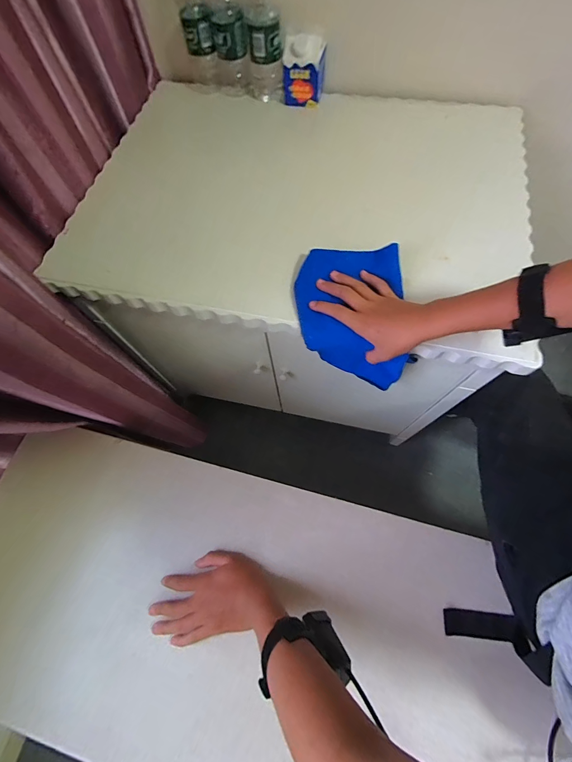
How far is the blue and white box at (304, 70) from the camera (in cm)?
63.4
